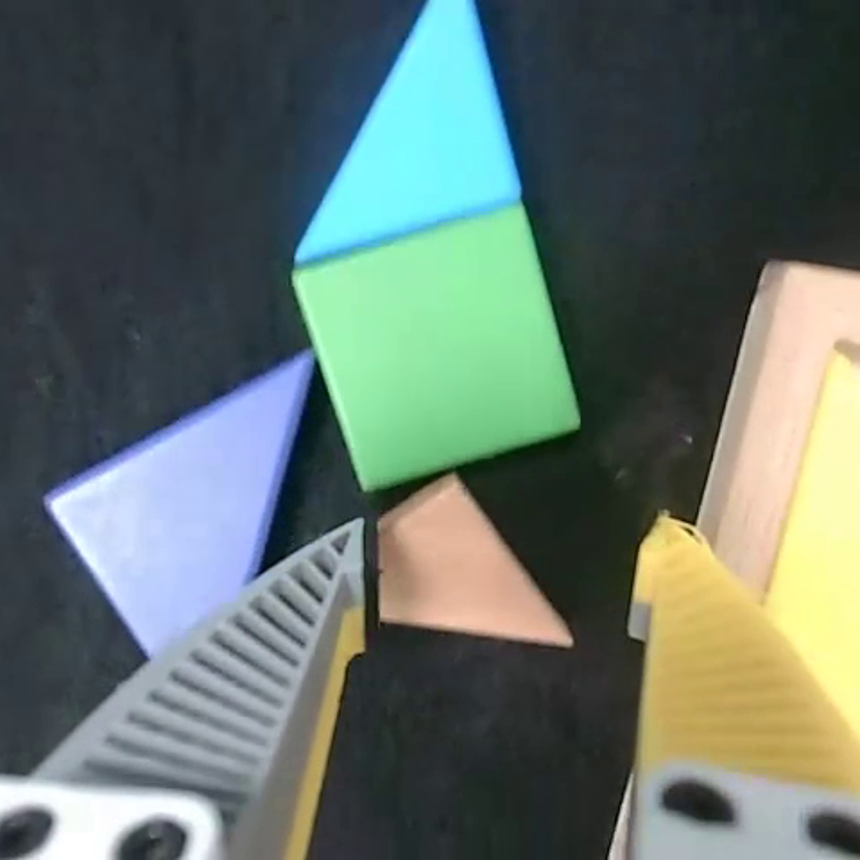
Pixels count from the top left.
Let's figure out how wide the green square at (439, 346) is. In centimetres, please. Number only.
3.4
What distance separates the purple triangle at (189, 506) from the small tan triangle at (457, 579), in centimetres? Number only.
4.2
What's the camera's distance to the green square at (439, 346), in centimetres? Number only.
11.6
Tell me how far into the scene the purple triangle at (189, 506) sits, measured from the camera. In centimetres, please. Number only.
12.1
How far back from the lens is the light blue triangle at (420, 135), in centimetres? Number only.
11.0
